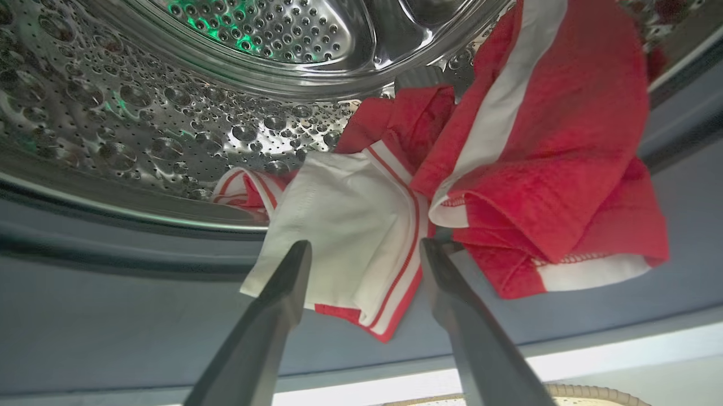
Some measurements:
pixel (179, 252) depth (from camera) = 12.9 cm
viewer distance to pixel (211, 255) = 13.7 cm
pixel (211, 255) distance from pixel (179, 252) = 1.4 cm
